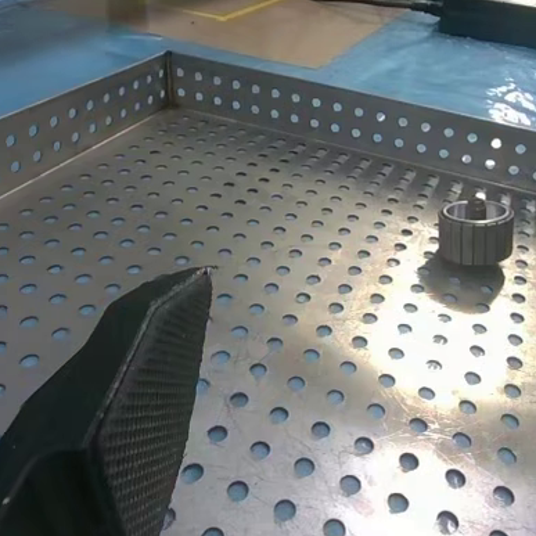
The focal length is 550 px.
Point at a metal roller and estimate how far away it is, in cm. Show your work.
Position in the image: (474, 226)
Opposite edges: (439, 231), (513, 231)
Size in pixels = 513 − 439 = 74 px
Physical size ≈ 3.3 cm
Distance = focal length × physical size / size in pixels = 550 × 3.3 / 74 = 24.5 cm
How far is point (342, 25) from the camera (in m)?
0.648
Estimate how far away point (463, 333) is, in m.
0.224
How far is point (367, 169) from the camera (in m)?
0.338
